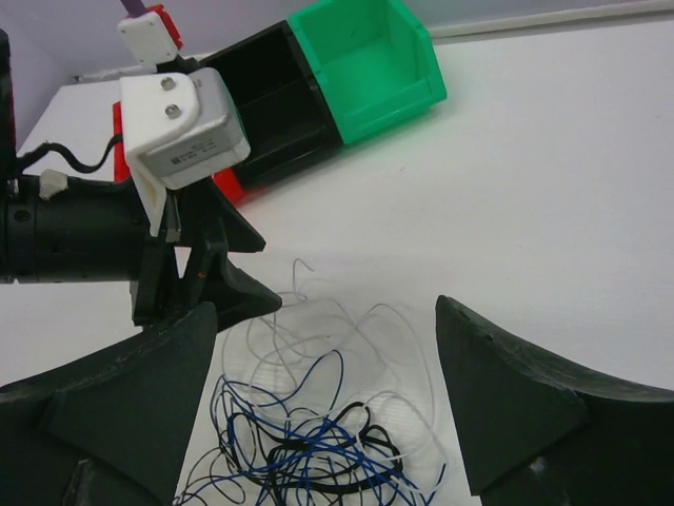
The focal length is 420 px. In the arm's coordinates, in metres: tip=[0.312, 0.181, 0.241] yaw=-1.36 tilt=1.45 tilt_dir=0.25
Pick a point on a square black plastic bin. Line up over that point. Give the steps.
Square black plastic bin: at (284, 111)
Spot straight below the gripper: (416, 422)
Error right in the image ≈ -0.123 m
Error up in the image ≈ 0.381 m
Image right, in the arm's axes = (cos(yaw), sin(yaw)) = (cos(-1.36), sin(-1.36)) = (0.209, -0.978)
Image up, in the arm's axes = (-sin(yaw), cos(yaw)) = (0.978, 0.209)
Move = error right × image right + error up × image up = -0.123 × (0.209, -0.978) + 0.381 × (0.978, 0.209) = (0.347, 0.200) m
New position = tip + move = (0.312, 0.181) + (0.347, 0.200) = (0.659, 0.381) m
Distance to move = √(0.347² + 0.200²) = 0.401 m
Already lined up (within 0.02 m)? 0.401 ≥ 0.02, so no
